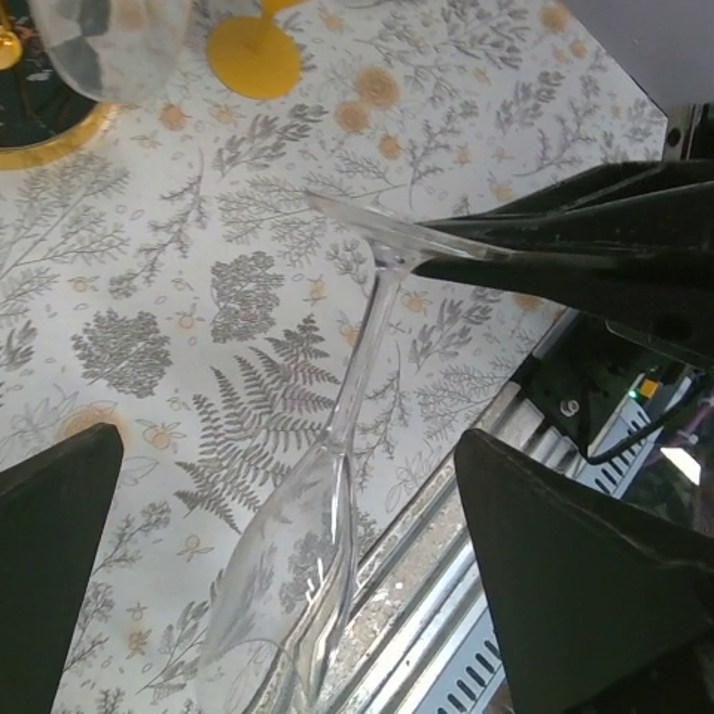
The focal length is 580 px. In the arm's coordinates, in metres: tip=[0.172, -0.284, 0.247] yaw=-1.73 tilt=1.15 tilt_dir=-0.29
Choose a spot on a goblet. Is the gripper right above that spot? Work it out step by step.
Goblet: pixel (310, 524)
Spot straight below the gripper: (178, 484)
Error right in the image: about 0.031 m
Error up in the image: about -0.022 m
Image right, in the arm's axes = (cos(yaw), sin(yaw)) = (cos(-1.73), sin(-1.73)) = (-0.159, -0.987)
Image up, in the arm's axes = (-sin(yaw), cos(yaw)) = (0.987, -0.159)
Move = error right * image right + error up * image up = 0.031 * (-0.159, -0.987) + (-0.022) * (0.987, -0.159) = (-0.027, -0.027) m
New position = tip + move = (0.172, -0.284) + (-0.027, -0.027) = (0.145, -0.311) m
Length of the move = sqrt((-0.027)^2 + (-0.027)^2) = 0.038 m
Lined up (within 0.02 m)? 0.038 >= 0.02, so no
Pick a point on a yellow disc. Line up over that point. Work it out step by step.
Yellow disc: pixel (256, 60)
Spot straight below the gripper: (178, 484)
Error right in the image: about 0.043 m
Error up in the image: about 0.326 m
Image right, in the arm's axes = (cos(yaw), sin(yaw)) = (cos(-1.73), sin(-1.73)) = (-0.159, -0.987)
Image up, in the arm's axes = (-sin(yaw), cos(yaw)) = (0.987, -0.159)
Move = error right * image right + error up * image up = 0.043 * (-0.159, -0.987) + 0.326 * (0.987, -0.159) = (0.315, -0.094) m
New position = tip + move = (0.172, -0.284) + (0.315, -0.094) = (0.487, -0.378) m
Length of the move = sqrt(0.315^2 + (-0.094)^2) = 0.329 m
Lined up before moving (within 0.02 m)? 0.329 >= 0.02, so no
